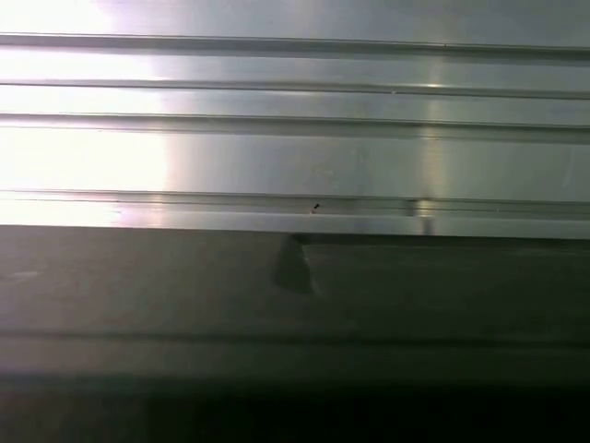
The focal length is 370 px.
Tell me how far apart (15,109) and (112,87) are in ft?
0.169

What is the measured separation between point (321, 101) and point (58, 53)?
0.439 ft

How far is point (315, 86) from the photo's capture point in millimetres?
184

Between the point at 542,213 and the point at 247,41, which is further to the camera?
the point at 542,213

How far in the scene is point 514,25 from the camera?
0.177 m

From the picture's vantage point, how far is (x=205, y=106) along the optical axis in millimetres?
186

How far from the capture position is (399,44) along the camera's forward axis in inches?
7.04

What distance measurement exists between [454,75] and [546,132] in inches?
2.38

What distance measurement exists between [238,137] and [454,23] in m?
0.121

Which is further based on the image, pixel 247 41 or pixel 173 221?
pixel 173 221

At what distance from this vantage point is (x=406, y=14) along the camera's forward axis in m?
0.177

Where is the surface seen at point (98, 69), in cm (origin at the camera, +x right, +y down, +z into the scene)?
(-9.8, -7.9, 18.1)

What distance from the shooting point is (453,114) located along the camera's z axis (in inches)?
7.37

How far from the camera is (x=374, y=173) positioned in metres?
0.200

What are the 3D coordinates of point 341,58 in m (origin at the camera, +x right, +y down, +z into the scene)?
(0.024, -0.084, 0.182)

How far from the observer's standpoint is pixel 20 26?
17.8 cm

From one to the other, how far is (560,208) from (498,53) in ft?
0.304

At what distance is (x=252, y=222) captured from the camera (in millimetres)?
204

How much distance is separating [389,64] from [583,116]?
0.105 meters

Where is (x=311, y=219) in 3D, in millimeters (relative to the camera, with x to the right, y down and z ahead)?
(10, -4, 205)
